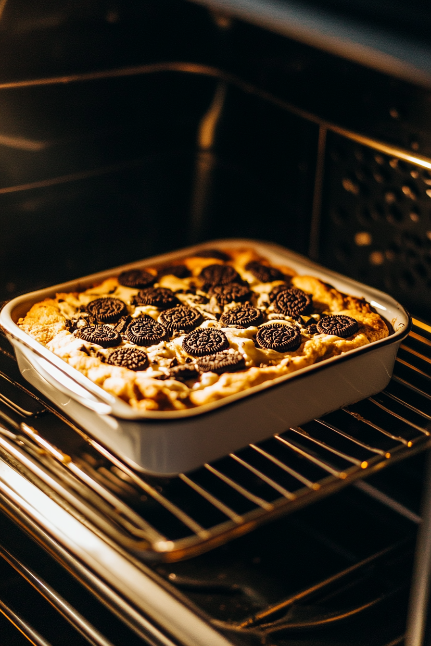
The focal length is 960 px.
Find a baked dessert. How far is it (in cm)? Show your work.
Location: (201, 328)
Edge pixels: (28, 333), (380, 317)
Size in pixels = √((380 − 28)² + (333 − 317)²) = 352 px
True size ≈ 34.8 cm
Depth = focal length × true size / size in pixels = 960 × 34.8 / 352 = 94.9 cm
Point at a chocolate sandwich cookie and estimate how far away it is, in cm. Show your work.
Location: (221, 362)
Edge pixels: (197, 364), (244, 360)
Size in pixels = √((244 − 197)² + (364 − 360)²) = 47 px
True size ≈ 4.3 cm
Depth = focal length × true size / size in pixels = 960 × 4.3 / 47 = 87.8 cm
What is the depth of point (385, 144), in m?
0.978
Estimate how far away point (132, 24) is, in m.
1.031
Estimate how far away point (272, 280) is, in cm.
105.3
